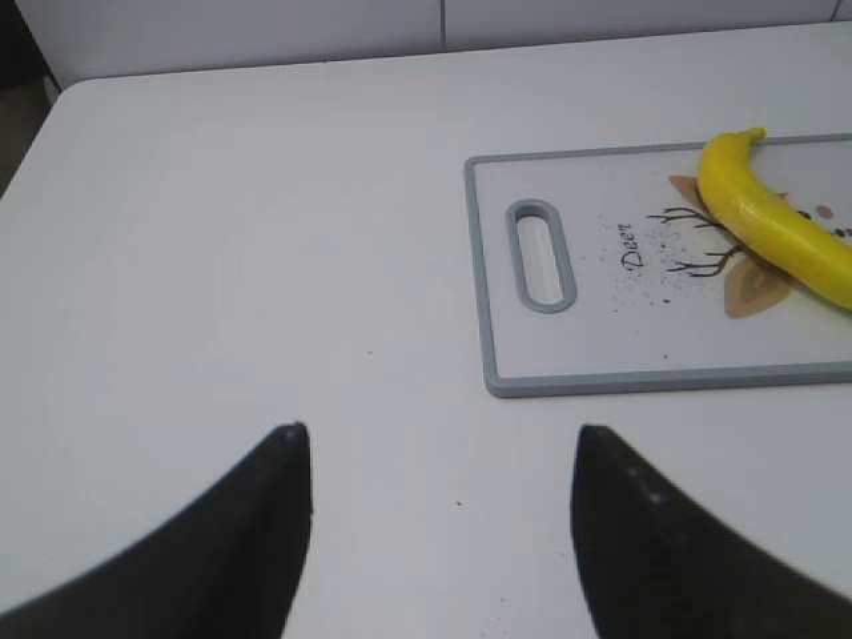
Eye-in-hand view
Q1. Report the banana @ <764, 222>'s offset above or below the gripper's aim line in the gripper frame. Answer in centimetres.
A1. 3.2 down

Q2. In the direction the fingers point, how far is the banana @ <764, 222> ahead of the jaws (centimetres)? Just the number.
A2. 32.3

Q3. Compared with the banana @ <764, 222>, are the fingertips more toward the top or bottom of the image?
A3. bottom

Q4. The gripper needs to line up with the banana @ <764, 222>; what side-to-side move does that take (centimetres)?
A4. 21.6 to the right

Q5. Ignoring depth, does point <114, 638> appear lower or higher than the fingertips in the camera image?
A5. lower

